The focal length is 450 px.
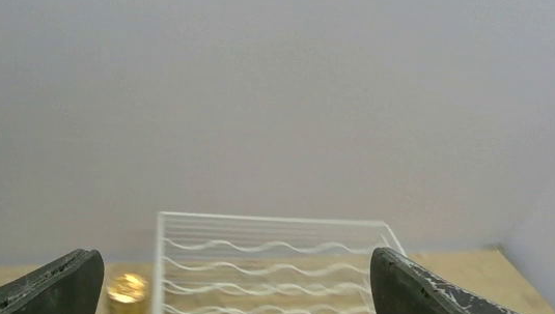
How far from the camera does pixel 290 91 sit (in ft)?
2.138

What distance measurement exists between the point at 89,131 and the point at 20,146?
0.093 m

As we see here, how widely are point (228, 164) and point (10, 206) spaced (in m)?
0.324

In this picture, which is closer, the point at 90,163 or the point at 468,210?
the point at 90,163

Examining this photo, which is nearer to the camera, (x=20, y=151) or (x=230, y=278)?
(x=20, y=151)

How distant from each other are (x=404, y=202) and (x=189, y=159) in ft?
1.400

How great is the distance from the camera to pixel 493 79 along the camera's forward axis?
749mm

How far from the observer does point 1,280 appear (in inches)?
25.41

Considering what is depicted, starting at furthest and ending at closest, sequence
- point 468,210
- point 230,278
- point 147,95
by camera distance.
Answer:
point 468,210, point 230,278, point 147,95

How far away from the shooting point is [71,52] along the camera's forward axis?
53.6cm

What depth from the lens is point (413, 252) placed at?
0.944 metres

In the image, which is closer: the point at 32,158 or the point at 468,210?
the point at 32,158

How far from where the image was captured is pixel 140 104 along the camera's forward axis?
59.7 cm

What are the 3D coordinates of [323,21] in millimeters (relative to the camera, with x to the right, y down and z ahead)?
(60, -180, 607)

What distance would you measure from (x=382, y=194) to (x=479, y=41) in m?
0.297

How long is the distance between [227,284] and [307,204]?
0.195 metres

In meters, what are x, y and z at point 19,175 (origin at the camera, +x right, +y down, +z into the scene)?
(-0.361, 0.026, 0.603)

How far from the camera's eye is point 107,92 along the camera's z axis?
576 mm

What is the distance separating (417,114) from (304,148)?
0.196 metres

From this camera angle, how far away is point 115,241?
0.713 metres

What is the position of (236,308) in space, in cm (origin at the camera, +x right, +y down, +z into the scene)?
(-6.7, 24.4, 70.2)

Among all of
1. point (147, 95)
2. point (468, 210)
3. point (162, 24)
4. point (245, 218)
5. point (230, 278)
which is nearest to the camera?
point (162, 24)

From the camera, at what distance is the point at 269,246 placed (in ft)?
2.260
